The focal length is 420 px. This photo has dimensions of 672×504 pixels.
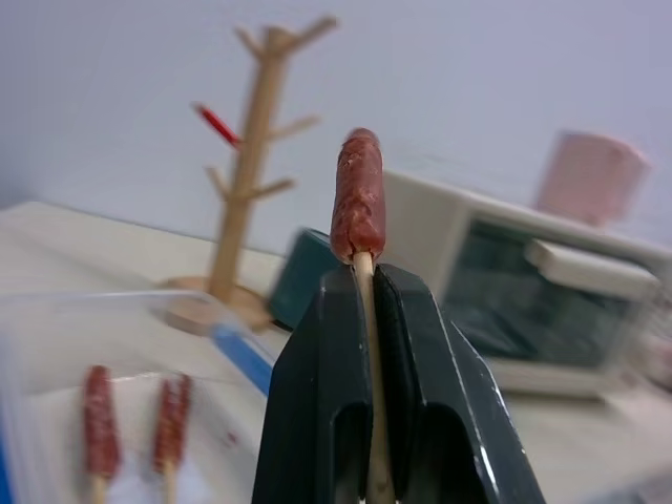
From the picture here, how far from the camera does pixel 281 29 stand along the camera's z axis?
1.290 feet

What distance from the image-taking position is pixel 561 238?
0.356 m

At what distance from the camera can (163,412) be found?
10.54 inches

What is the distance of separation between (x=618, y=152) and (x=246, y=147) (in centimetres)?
39.9

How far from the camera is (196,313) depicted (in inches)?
13.91

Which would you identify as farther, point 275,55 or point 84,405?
point 275,55

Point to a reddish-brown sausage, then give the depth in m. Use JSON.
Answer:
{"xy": [357, 194], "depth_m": 0.114}

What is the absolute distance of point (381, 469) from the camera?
2.59 inches

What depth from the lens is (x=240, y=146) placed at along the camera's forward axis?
1.378 feet

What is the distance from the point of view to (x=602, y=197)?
45.2 cm

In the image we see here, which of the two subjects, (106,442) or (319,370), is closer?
(319,370)

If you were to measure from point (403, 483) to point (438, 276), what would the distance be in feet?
0.988

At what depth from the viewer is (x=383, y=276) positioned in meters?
0.085

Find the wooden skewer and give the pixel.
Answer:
[376,378]

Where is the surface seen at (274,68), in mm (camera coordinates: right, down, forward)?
(-59, -183, 405)

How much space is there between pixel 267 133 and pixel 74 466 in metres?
0.314

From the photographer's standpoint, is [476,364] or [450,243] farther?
[450,243]

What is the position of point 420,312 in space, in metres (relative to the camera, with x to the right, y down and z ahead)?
(0.015, 0.010, 0.072)
